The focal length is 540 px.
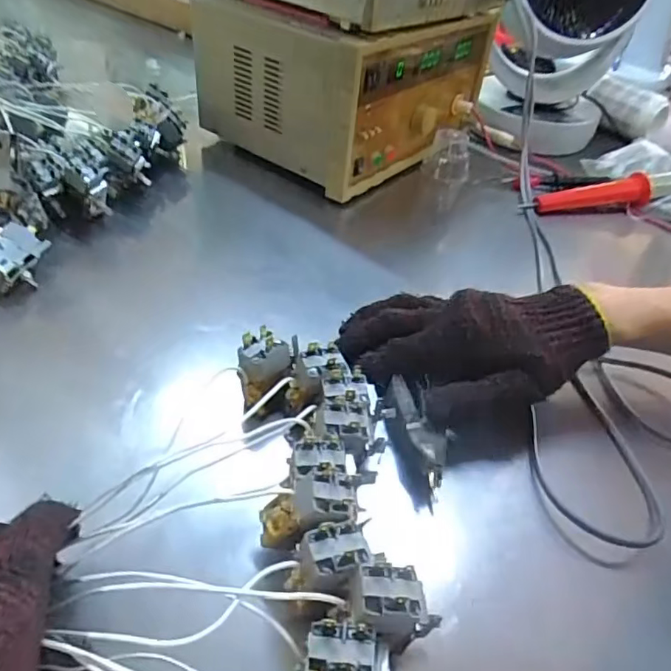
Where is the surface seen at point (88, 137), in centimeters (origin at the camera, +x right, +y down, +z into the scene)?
(-25.9, -20.7, 55.3)

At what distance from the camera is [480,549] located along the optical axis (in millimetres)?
500

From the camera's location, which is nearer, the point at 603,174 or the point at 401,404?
the point at 401,404

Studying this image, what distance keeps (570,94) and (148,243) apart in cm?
68.1

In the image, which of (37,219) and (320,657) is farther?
(37,219)

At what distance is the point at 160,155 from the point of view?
63.2 cm

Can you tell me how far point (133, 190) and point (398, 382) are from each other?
0.419 m

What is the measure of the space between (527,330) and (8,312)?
432mm

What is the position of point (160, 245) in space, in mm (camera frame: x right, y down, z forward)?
(-176, -91, 540)

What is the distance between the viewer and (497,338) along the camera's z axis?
0.377 m

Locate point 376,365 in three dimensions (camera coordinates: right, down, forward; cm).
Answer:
(2.9, 2.1, 39.3)

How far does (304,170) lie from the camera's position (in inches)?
24.85

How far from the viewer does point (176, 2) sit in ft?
3.345

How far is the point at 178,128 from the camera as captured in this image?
0.637m

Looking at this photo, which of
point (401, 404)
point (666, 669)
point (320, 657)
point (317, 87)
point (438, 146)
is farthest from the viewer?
point (438, 146)

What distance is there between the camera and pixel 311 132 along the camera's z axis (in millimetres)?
603

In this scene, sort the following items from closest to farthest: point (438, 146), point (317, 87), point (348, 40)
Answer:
point (348, 40) → point (317, 87) → point (438, 146)

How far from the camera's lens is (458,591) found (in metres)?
0.493

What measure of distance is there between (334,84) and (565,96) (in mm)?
459

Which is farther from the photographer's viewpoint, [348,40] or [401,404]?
[348,40]

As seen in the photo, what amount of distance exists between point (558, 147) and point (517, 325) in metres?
0.542

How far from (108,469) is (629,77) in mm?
1141

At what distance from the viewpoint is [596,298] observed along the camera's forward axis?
1.261 ft
